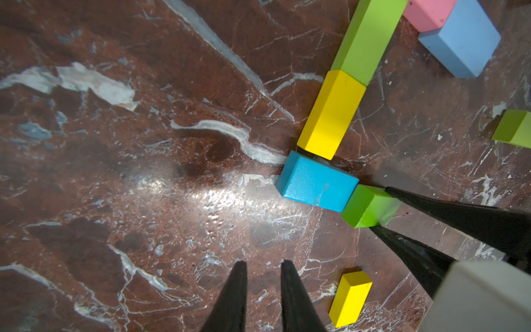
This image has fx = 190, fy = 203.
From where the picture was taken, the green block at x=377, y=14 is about 10.8 cm away.
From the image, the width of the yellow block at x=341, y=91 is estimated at 2.7 cm.
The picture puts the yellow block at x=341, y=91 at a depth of 11.8 cm.
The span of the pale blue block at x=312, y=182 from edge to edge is 3.1 cm.
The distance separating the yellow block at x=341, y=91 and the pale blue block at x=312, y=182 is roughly 5.9 cm.
